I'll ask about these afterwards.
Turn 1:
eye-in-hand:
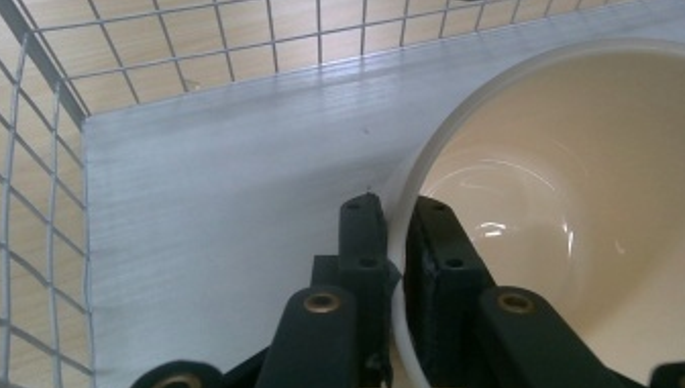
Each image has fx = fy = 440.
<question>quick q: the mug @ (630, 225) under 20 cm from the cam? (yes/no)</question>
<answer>yes</answer>
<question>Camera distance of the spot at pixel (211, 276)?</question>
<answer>17.7 cm</answer>
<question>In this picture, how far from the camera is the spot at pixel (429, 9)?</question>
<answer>32.0 cm</answer>
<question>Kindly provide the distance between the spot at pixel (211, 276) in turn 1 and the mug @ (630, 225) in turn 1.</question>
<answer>16.1 cm</answer>
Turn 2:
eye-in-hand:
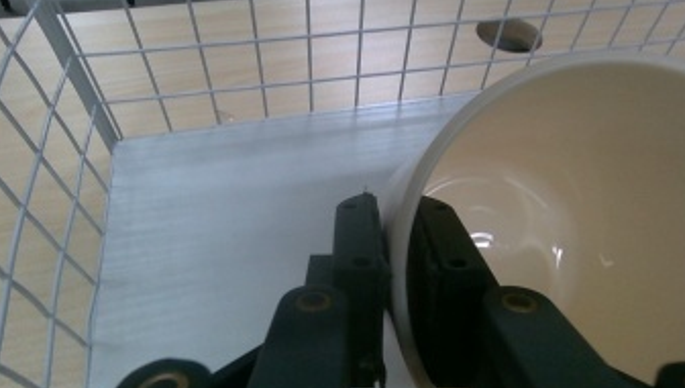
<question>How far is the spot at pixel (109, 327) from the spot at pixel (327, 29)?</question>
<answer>24.6 cm</answer>
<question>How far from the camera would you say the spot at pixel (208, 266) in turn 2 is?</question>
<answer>18.3 cm</answer>
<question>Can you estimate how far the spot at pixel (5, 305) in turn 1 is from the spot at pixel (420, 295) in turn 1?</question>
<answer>11.0 cm</answer>
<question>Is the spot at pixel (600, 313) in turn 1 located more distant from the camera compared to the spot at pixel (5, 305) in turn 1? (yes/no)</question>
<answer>yes</answer>
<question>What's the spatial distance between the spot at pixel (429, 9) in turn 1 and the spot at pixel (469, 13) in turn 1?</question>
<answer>3.0 cm</answer>
